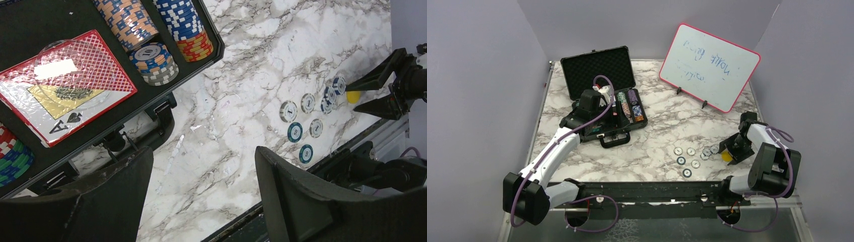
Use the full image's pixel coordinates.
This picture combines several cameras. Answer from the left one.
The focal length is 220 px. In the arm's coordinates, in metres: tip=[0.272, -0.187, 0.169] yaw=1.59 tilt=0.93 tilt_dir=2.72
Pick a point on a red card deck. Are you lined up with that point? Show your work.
Red card deck: pixel (65, 93)
Where the gripper would land if it went straight down: (154, 133)
Gap right in the picture ≈ -0.085 m
Gap up in the picture ≈ 0.043 m
Picture right, in the arm's axes = (cos(yaw), sin(yaw)) = (cos(1.59), sin(1.59)) = (-0.019, 1.000)
Picture up, in the arm's axes = (-sin(yaw), cos(yaw)) = (-1.000, -0.019)
Move = gap right × picture right + gap up × picture up = -0.085 × (-0.019, 1.000) + 0.043 × (-1.000, -0.019) = (-0.041, -0.086) m
Goal = tip + move = (0.272, -0.187) + (-0.041, -0.086) = (0.231, -0.273) m
Length of the move = √((-0.041)² + (-0.086)²) = 0.095 m
Lined up (within 0.02 m)? 0.095 ≥ 0.02, so no
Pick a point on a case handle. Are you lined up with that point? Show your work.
Case handle: pixel (164, 121)
Where the gripper would land if it went straight down: (154, 133)
Gap right in the picture ≈ 0.009 m
Gap up in the picture ≈ 0.015 m
Picture right, in the arm's axes = (cos(yaw), sin(yaw)) = (cos(1.59), sin(1.59)) = (-0.019, 1.000)
Picture up, in the arm's axes = (-sin(yaw), cos(yaw)) = (-1.000, -0.019)
Move = gap right × picture right + gap up × picture up = 0.009 × (-0.019, 1.000) + 0.015 × (-1.000, -0.019) = (-0.015, 0.009) m
Goal = tip + move = (0.272, -0.187) + (-0.015, 0.009) = (0.257, -0.178) m
Length of the move = √((-0.015)² + 0.009²) = 0.017 m
Lined up (within 0.02 m)? 0.017 < 0.02, so yes
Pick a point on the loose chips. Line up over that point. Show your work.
Loose chips: pixel (316, 128)
Where the gripper would land if it went straight down: (154, 133)
Gap right in the picture ≈ 0.341 m
Gap up in the picture ≈ -0.012 m (measured parallel to the ground, though from here the point appears above the landing spot)
Picture right, in the arm's axes = (cos(yaw), sin(yaw)) = (cos(1.59), sin(1.59)) = (-0.019, 1.000)
Picture up, in the arm's axes = (-sin(yaw), cos(yaw)) = (-1.000, -0.019)
Move = gap right × picture right + gap up × picture up = 0.341 × (-0.019, 1.000) + (-0.012) × (-1.000, -0.019) = (0.006, 0.341) m
Goal = tip + move = (0.272, -0.187) + (0.006, 0.341) = (0.278, 0.154) m
Length of the move = √(0.006² + 0.341²) = 0.341 m
Already lined up (within 0.02 m)? 0.341 ≥ 0.02, so no
